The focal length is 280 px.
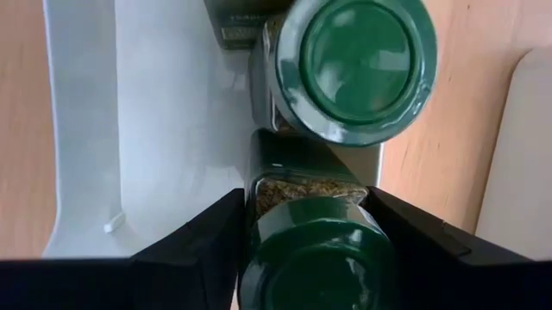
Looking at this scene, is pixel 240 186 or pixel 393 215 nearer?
pixel 393 215

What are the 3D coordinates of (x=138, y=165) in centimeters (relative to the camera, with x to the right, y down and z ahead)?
(-8.7, 0.7, 17.6)

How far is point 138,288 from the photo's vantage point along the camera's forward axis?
3.5 centimetres

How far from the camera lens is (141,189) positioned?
0.178 m

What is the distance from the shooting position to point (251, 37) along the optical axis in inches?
5.64

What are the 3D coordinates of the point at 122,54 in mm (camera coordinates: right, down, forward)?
(-91, -60, 164)

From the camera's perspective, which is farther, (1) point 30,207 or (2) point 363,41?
(1) point 30,207

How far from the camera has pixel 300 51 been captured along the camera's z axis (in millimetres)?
69

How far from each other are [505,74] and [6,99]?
32.2 centimetres

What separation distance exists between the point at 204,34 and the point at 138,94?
0.178 ft

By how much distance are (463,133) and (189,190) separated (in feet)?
0.642

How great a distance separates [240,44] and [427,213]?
0.415ft

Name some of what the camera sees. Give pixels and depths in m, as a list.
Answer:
- green-lidded jar [315, 263]: 0.068 m
- white tray [82, 129]: 0.148 m

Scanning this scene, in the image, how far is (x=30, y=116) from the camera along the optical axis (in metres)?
0.165

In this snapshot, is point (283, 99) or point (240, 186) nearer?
point (283, 99)

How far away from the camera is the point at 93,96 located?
0.502ft

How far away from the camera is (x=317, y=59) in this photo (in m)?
0.069

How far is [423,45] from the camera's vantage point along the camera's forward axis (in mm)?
72
